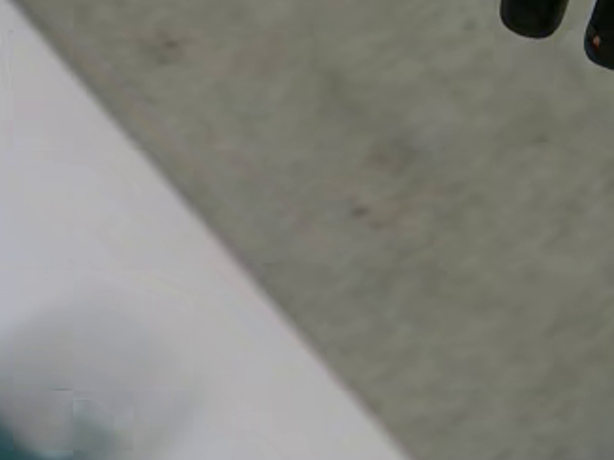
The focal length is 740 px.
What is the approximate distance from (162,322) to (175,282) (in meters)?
0.05

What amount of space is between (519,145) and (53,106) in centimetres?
35.3

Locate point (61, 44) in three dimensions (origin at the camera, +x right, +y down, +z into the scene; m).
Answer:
(-0.202, -0.152, 0.606)

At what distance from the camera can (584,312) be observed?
57.5cm

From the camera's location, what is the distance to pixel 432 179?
0.57 metres

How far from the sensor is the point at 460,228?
57.9 cm

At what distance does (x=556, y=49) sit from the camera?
1.756ft

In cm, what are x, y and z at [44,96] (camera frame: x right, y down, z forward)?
(-19.8, -10.1, 55.8)

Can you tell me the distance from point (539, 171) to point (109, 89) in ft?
1.14

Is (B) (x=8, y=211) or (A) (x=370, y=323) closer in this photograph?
(B) (x=8, y=211)

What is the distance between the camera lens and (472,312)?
0.59 meters

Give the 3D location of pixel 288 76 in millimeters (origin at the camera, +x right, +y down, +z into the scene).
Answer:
(-15, -120, 578)

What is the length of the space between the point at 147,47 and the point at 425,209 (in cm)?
25.6

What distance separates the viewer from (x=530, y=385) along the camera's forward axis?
23.51 inches

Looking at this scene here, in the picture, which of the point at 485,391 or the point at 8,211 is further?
the point at 485,391

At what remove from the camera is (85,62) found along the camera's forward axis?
60.6cm

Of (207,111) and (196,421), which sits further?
(207,111)

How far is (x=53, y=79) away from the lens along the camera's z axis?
0.58 m

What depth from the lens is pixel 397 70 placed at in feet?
1.84

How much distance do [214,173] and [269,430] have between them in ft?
0.73

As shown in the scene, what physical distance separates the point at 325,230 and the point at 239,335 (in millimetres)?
112
